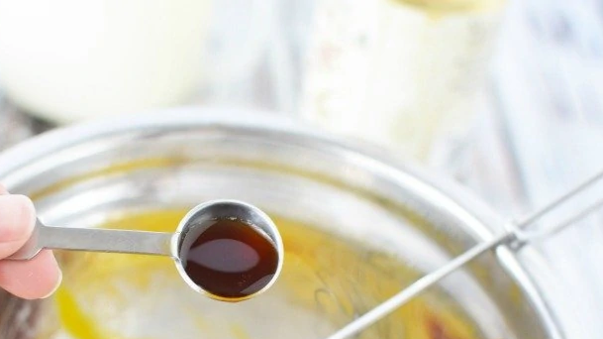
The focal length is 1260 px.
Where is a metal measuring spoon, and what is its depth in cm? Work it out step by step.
Position in the image: (195, 248)
Endpoints: (29, 238), (282, 254)
Size in pixels = √((282 - 29)² + (254 - 238)²) = 254 px
Real size ≈ 6.3 cm
Depth = focal length · real size / size in pixels = 1260 · 6.3 / 254 = 31.3 cm
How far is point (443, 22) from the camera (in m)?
0.38
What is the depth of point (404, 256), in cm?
34.9
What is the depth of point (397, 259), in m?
0.35
